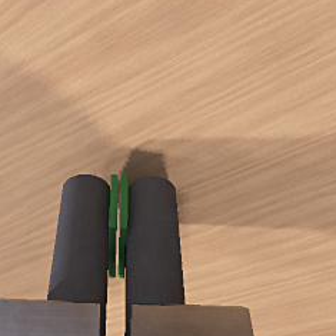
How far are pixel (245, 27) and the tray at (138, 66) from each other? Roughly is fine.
0.03 m
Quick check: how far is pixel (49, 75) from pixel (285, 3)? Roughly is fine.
0.06 m
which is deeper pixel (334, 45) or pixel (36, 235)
pixel (36, 235)
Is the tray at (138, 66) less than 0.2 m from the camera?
yes
